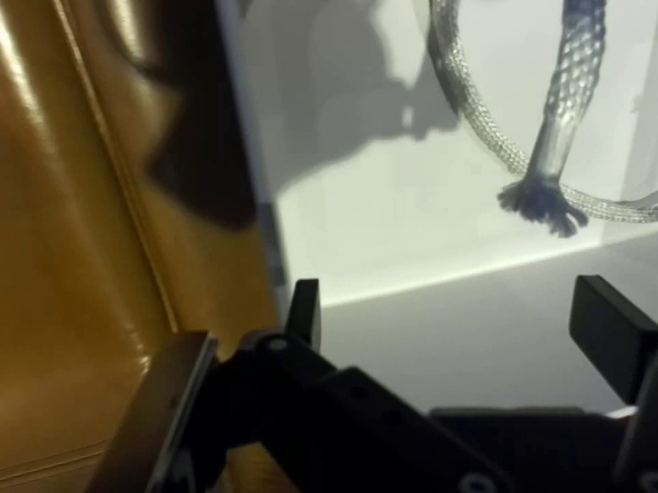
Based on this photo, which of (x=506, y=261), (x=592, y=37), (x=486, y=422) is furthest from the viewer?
(x=506, y=261)

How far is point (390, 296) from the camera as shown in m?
0.400

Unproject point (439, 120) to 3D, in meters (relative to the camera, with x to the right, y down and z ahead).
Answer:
(0.075, -0.085, 0.335)

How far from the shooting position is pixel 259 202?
0.336 meters

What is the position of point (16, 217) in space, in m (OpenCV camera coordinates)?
(-0.185, -0.017, 0.312)

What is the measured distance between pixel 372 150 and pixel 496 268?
0.513ft

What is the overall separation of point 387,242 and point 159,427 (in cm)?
29.9

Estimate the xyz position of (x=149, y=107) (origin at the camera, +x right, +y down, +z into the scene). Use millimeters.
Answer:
(-102, -80, 296)

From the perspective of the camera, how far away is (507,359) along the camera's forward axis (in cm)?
34.4

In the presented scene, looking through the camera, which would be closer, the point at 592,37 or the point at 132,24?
the point at 132,24

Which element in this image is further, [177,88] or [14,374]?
[14,374]

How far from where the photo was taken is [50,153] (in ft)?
0.983

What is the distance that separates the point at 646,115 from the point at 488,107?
0.143 metres

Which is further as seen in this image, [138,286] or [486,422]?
[138,286]

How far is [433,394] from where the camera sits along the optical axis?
0.332m

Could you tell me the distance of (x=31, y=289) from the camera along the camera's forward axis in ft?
1.092

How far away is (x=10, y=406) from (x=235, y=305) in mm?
166

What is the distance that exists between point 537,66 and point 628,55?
78 mm

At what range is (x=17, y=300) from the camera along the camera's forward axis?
334mm

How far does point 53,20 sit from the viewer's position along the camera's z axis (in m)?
0.271

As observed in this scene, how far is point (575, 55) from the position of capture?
33.1 centimetres

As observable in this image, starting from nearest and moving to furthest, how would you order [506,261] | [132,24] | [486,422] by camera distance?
[486,422]
[132,24]
[506,261]

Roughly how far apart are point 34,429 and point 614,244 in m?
0.475
